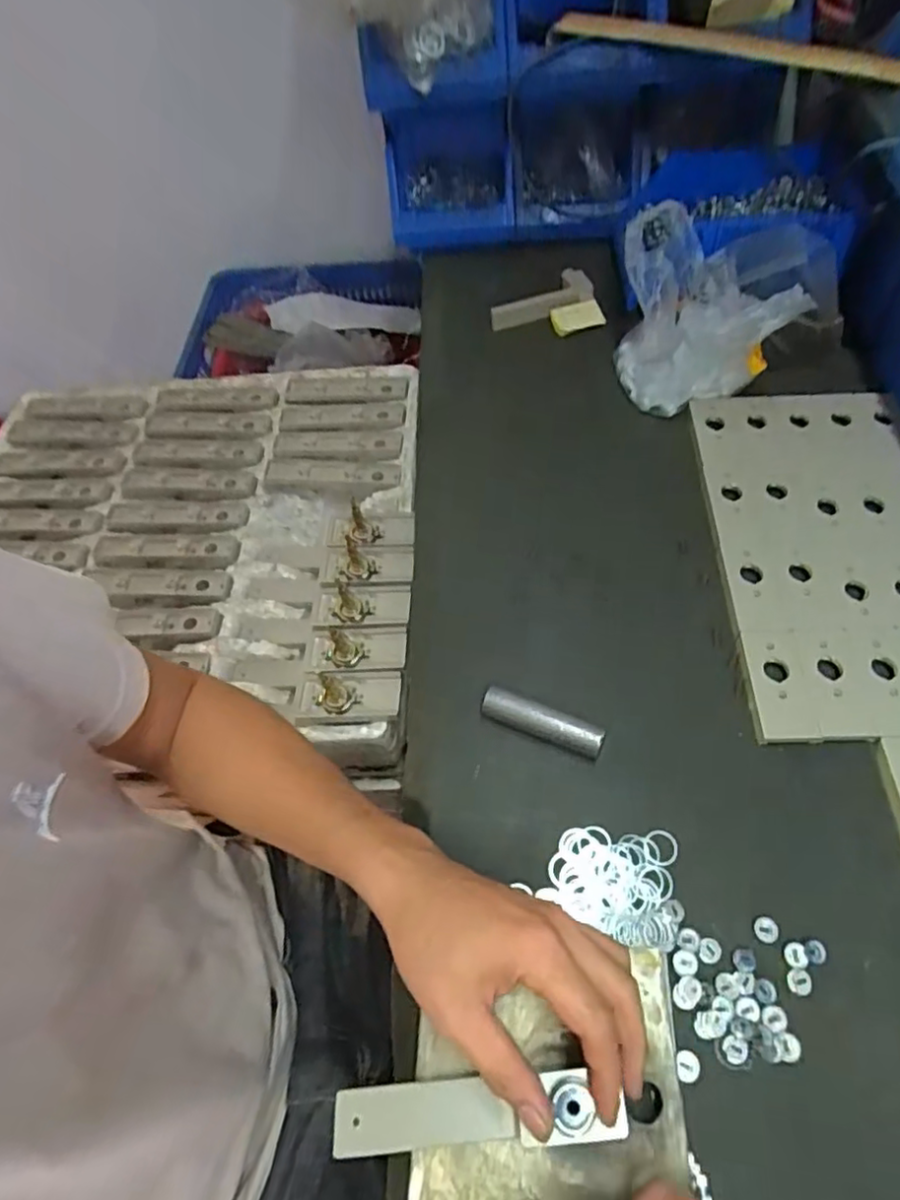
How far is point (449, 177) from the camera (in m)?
0.707
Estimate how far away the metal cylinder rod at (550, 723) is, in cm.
46.5
